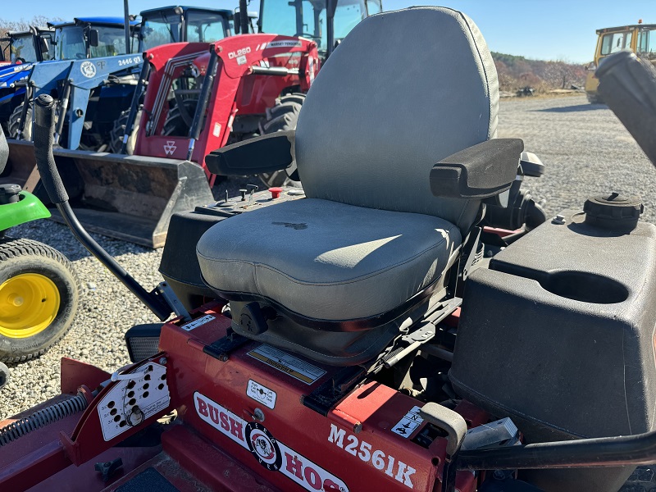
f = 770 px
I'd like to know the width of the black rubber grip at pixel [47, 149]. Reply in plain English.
Side to side, the width of the black rubber grip at pixel [47, 149] is about 0.1 ft.

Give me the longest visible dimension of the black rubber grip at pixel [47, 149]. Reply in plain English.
Lengthwise, the black rubber grip at pixel [47, 149] comes in at around 0.7 ft.

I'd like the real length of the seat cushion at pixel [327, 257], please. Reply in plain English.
The span of the seat cushion at pixel [327, 257] along its longest direction is 1.3 ft.

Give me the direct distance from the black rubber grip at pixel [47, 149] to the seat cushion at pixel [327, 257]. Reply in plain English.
Between the black rubber grip at pixel [47, 149] and the seat cushion at pixel [327, 257], the distance is 2.1 ft.

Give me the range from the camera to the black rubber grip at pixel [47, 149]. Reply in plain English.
From where the picture was taken, the black rubber grip at pixel [47, 149] is about 4.9 ft away.

